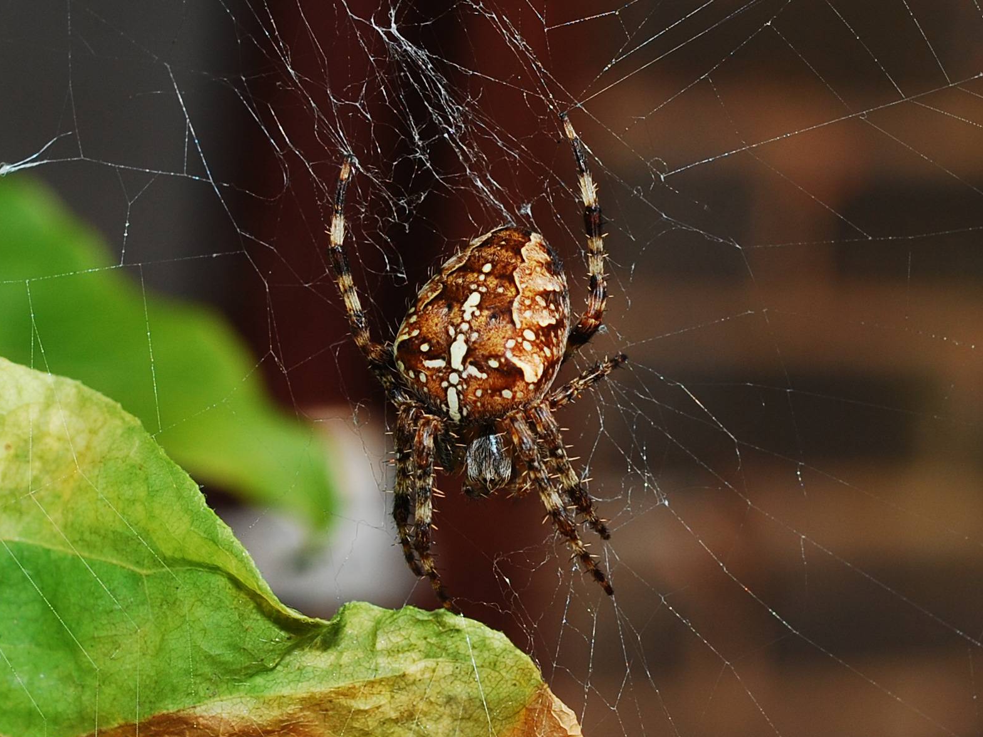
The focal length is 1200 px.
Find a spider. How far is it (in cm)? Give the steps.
Position in the image: (487, 374)
Endpoints: (453, 608), (562, 113)
Size in the image = sqrt((562 - 453)**2 + (608 - 113)**2) = 507 px
Real size ~ 2.7 cm
Depth = focal length * real size / size in the image = 1200 * 2.7 / 507 = 6.4 cm
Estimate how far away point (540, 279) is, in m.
0.062
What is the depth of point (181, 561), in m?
0.036
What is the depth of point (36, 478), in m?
0.036
